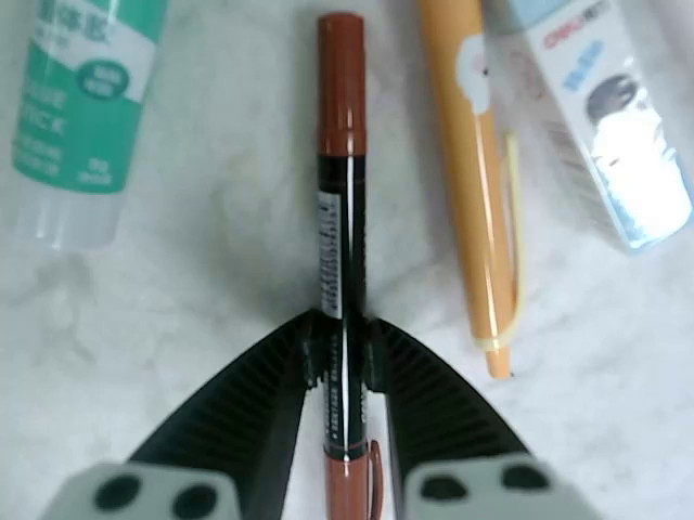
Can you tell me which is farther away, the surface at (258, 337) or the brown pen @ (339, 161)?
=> surface at (258, 337)
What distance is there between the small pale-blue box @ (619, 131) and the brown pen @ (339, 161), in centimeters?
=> 5.5
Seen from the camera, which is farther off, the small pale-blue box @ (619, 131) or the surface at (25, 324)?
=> surface at (25, 324)
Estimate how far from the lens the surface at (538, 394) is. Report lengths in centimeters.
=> 13.0
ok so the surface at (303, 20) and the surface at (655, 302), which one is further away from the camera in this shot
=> surface at (655, 302)
